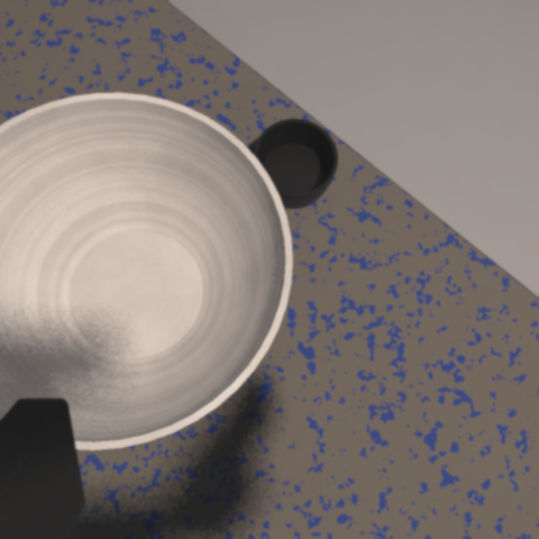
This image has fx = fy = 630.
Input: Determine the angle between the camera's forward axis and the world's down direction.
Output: 15°.
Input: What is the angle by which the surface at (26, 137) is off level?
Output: 72°.
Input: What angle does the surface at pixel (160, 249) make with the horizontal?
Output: 0°.
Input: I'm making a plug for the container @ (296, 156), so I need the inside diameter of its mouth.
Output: 40 millimeters.
